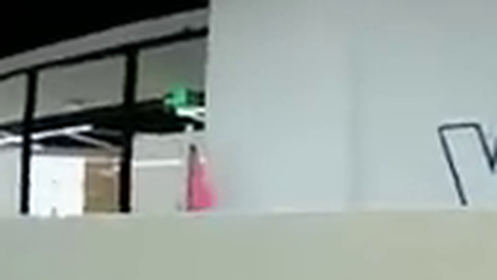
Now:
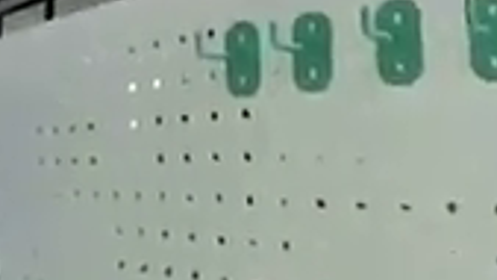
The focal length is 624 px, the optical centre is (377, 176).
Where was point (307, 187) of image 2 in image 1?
out of view
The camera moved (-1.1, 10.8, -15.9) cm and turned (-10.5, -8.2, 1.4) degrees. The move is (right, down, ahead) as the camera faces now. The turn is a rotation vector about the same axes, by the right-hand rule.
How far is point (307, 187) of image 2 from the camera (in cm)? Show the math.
Same point in image 1: out of view, so can't triangulate
Depth by eye ≈ 35.2 cm
